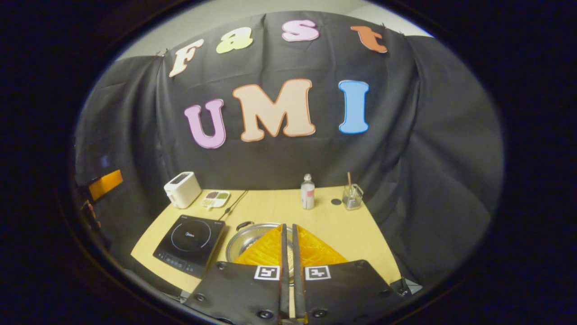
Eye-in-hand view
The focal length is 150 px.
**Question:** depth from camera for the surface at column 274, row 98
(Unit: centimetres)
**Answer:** 57.9cm

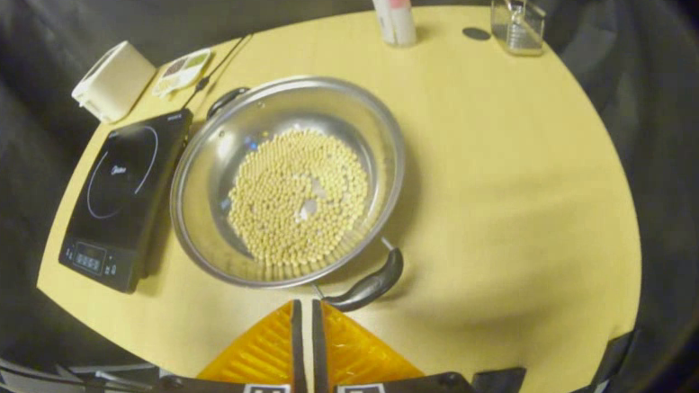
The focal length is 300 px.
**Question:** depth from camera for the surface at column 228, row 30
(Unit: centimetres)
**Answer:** 55.1cm

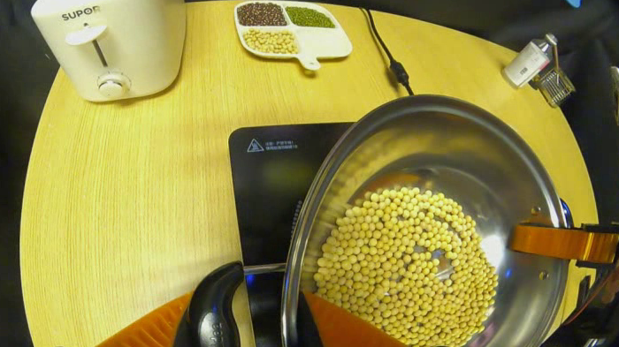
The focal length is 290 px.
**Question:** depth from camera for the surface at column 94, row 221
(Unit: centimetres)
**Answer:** 20.9cm

